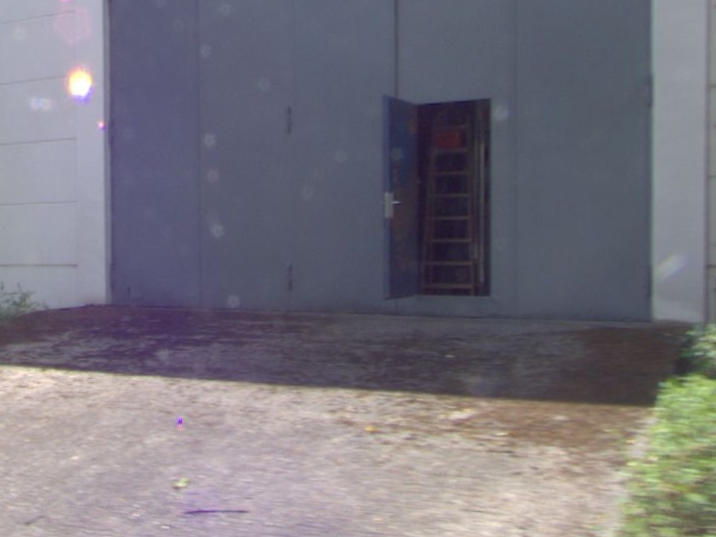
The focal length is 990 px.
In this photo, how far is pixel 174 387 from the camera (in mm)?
7194

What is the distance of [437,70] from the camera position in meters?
10.3

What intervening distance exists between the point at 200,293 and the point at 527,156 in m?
3.79

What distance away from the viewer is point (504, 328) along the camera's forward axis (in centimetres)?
921

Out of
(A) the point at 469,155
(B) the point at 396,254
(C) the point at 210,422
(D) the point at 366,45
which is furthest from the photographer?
(A) the point at 469,155

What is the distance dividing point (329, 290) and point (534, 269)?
6.81 ft

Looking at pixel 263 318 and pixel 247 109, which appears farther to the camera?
pixel 247 109

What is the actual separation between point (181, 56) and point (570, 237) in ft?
15.3

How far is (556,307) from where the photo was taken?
9964 millimetres

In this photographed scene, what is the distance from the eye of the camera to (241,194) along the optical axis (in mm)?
11048

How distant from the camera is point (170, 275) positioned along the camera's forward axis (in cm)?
1132

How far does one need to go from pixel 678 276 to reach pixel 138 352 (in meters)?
4.80

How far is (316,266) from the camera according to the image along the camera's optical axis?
35.4ft

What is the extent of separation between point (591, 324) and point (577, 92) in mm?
2081

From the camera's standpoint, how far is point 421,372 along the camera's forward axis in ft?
24.8

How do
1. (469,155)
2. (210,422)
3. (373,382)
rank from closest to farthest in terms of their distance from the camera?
(210,422), (373,382), (469,155)

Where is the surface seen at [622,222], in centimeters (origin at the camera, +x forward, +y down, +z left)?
(977, -40, -234)

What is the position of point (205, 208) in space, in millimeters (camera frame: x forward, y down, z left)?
(11191, -662, 1723)

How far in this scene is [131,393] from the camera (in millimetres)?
7065

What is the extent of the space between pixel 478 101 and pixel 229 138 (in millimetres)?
2721

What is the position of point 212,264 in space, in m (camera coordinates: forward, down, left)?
(11.16, -0.04, 1.64)

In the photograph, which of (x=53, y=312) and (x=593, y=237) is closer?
(x=593, y=237)
